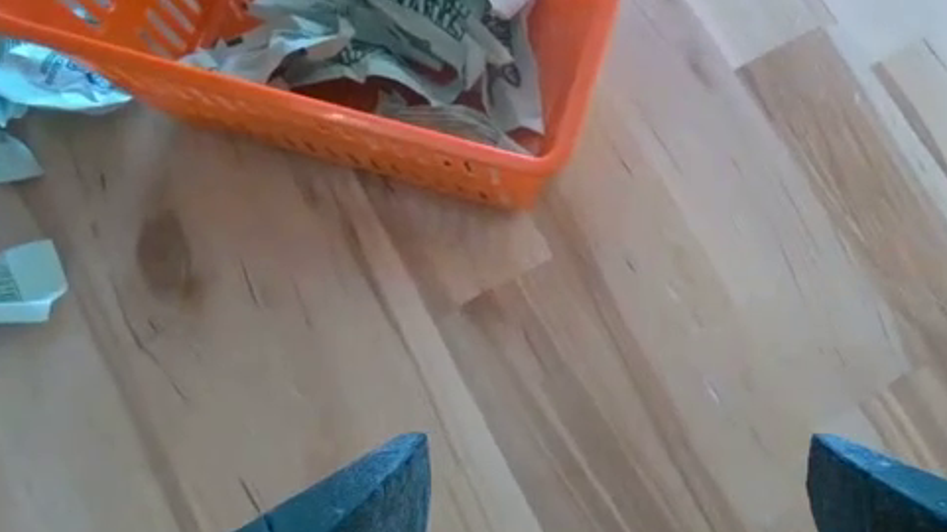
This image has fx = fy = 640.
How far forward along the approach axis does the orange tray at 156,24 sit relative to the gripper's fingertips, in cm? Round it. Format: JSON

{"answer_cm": 13}

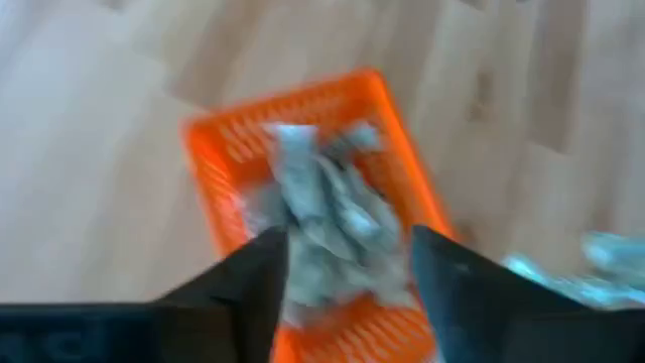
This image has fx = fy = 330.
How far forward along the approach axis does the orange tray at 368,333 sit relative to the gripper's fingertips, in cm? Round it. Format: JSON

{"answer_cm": 5}

